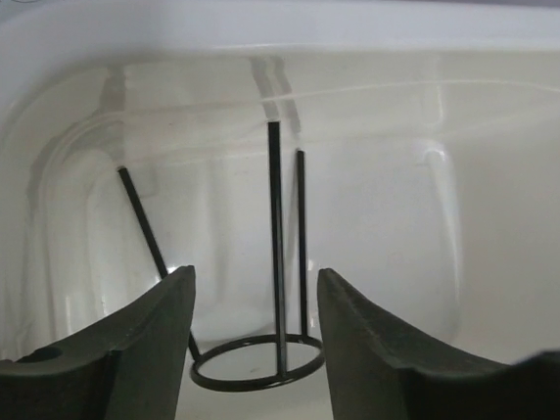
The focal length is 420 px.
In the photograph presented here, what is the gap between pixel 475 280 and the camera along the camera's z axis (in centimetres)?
36.1

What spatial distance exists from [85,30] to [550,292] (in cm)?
33.0

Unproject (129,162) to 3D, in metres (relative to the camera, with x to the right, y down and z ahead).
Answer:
(-0.093, -0.029, 0.255)

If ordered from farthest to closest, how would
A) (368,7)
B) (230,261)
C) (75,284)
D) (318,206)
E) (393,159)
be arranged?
(393,159)
(318,206)
(230,261)
(75,284)
(368,7)

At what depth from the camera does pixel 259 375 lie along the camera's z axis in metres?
0.293

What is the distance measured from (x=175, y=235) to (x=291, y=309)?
99 mm

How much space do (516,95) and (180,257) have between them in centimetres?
22.1

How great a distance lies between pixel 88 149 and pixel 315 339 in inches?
7.96

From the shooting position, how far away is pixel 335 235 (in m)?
0.314

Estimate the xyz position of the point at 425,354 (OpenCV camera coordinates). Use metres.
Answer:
(0.025, 0.025, 0.074)

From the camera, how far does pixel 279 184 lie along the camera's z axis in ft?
0.966

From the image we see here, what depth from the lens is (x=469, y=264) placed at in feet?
1.191

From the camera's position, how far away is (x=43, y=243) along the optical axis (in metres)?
0.237

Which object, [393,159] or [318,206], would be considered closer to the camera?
[318,206]

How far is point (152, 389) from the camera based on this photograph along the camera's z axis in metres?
0.087

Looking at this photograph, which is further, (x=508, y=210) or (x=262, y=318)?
(x=508, y=210)

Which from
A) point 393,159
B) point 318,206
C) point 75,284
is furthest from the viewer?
point 393,159

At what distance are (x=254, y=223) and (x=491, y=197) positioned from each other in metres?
0.190

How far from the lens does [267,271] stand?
293mm

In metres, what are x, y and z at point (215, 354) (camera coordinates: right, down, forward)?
(-0.044, 0.098, 0.280)

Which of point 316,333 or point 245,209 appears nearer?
point 245,209

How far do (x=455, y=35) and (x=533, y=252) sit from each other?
232 mm

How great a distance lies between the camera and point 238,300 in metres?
0.285
